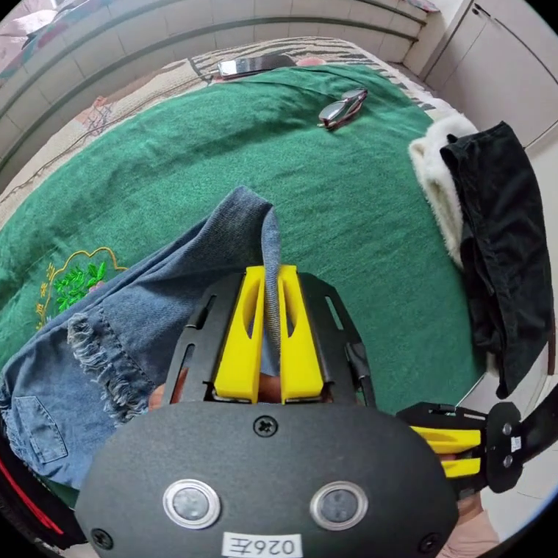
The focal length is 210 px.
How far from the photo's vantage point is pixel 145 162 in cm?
25.6

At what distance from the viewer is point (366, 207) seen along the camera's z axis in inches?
11.10

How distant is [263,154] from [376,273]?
0.805 ft

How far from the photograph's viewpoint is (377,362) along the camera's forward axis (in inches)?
9.94

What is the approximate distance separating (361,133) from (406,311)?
1.041ft

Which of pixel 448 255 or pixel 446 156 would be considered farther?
pixel 448 255

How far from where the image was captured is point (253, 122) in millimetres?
283

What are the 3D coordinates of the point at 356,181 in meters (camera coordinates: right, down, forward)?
(0.121, -0.150, 0.287)

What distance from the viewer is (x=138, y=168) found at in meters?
0.255

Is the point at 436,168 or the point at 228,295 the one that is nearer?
the point at 228,295

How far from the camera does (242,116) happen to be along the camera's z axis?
0.280 meters

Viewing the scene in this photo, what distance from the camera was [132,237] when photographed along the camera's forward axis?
9.65 inches

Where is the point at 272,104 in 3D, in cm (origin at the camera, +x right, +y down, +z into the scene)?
(-1.0, -30.6, 28.7)

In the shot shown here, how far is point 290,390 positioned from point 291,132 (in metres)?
0.370

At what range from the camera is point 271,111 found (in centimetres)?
28.7

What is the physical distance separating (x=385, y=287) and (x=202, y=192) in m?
0.289

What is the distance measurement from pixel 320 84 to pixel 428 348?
1.724 feet

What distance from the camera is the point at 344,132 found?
0.305m

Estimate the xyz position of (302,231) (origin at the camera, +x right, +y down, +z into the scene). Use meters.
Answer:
(0.031, -0.063, 0.268)

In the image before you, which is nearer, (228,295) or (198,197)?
(228,295)

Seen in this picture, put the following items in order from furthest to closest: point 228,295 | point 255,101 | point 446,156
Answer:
point 255,101 > point 446,156 > point 228,295

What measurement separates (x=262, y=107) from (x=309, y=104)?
0.092 m

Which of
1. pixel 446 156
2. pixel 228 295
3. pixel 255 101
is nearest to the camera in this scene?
pixel 228 295
